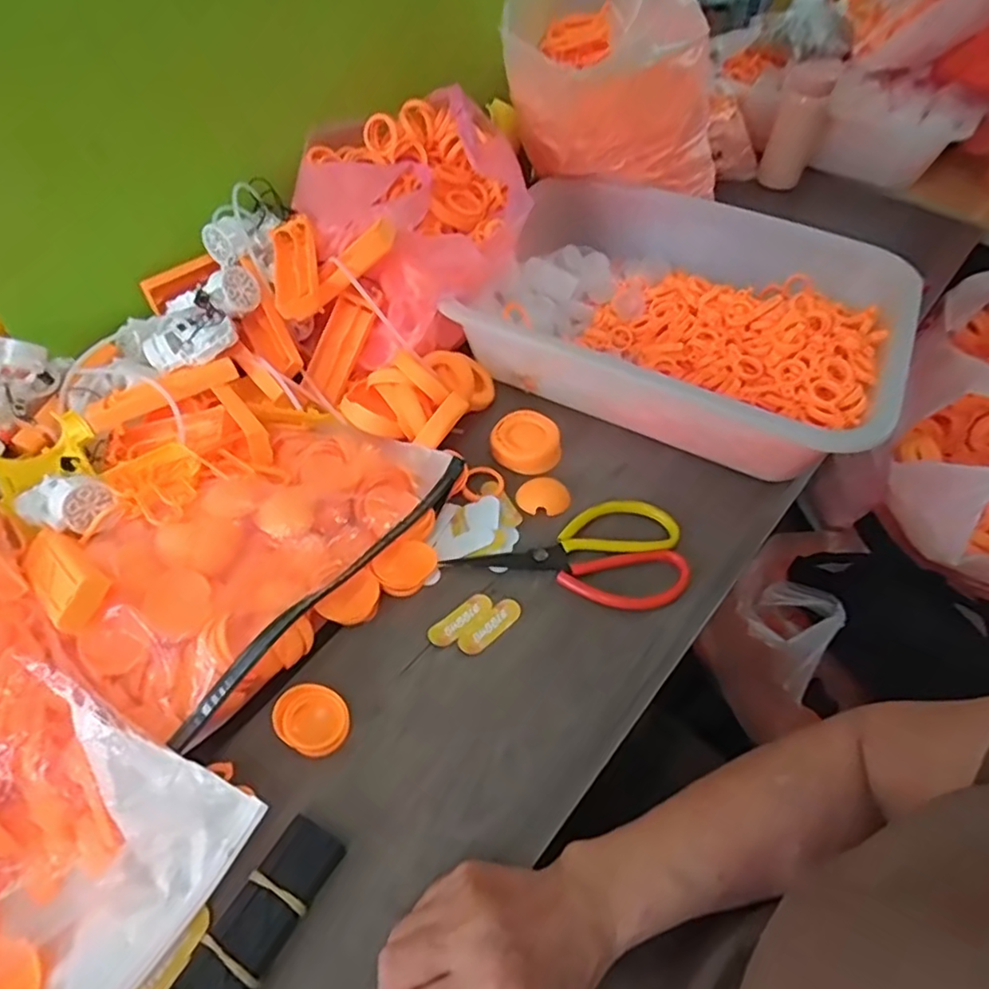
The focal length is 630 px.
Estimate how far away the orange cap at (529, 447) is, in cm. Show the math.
Edges: (489, 442), (561, 442)
True size ≈ 6.1 cm
Size in the image = 561 - 489 = 72 px
Distance = focal length * true size / size in the image = 630 * 6.1 / 72 = 53.4 cm
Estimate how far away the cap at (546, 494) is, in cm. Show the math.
Edges: (514, 496), (570, 496)
True size ≈ 4.5 cm
Size in the image = 570 - 514 = 56 px
Distance = focal length * true size / size in the image = 630 * 4.5 / 56 = 50.6 cm
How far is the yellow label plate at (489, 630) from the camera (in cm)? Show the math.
Edges: (461, 652), (517, 602)
True size ≈ 5.1 cm
Size in the image = sqrt((517 - 461)^2 + (652 - 602)^2) = 75 px
Distance = focal length * true size / size in the image = 630 * 5.1 / 75 = 42.8 cm
